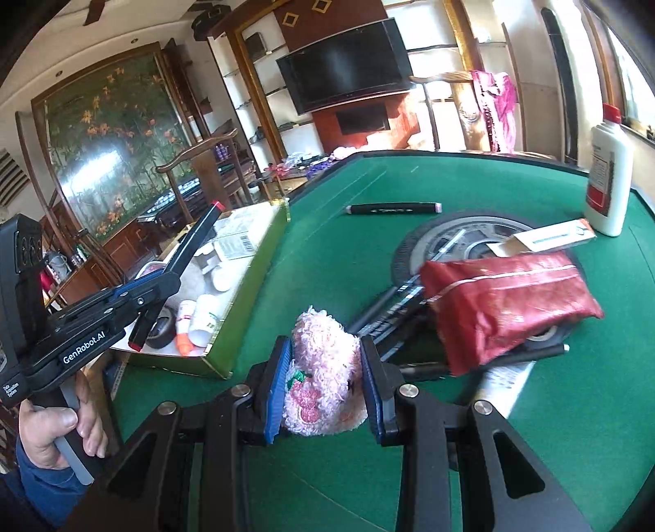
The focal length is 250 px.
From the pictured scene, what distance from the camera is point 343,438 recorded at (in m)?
0.15

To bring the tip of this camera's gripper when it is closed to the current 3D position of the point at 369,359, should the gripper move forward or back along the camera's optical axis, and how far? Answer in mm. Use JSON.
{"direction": "back", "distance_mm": 31}

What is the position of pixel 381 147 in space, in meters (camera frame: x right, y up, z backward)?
(0.539, 1.229, -2.116)

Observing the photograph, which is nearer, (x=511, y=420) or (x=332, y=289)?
(x=511, y=420)

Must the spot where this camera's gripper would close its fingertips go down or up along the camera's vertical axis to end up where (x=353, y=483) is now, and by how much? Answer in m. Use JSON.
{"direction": "down", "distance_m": 0.094}

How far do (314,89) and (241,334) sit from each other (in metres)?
2.49

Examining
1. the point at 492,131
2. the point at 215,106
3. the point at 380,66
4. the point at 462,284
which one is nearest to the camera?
the point at 462,284

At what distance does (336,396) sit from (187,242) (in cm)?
16.8

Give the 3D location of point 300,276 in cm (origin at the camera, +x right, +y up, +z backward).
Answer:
(-3.0, 0.3, -31.2)

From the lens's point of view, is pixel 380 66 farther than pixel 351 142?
No

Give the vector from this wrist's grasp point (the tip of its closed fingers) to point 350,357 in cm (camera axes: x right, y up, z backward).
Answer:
(1.0, 0.2, 2.5)

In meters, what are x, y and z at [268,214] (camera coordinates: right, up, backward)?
(-0.094, 0.107, -0.411)

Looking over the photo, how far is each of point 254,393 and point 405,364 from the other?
0.13 meters

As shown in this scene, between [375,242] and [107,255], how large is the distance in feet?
6.62

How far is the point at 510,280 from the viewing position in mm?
141

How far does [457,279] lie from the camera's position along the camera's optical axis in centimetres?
15.4

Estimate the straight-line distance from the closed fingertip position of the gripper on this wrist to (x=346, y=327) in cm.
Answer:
9.1

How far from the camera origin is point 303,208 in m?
0.48

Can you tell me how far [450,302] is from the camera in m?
0.15

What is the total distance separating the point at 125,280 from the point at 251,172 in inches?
51.10

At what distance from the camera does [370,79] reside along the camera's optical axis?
1.61 meters

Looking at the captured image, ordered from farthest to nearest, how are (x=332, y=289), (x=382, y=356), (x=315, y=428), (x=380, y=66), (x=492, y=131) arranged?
(x=380, y=66) > (x=492, y=131) > (x=332, y=289) > (x=382, y=356) > (x=315, y=428)

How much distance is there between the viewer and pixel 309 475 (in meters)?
0.13

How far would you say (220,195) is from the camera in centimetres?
118.9

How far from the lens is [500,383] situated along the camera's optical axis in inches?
5.06

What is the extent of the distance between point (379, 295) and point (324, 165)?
2348 millimetres

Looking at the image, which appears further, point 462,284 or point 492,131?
point 492,131
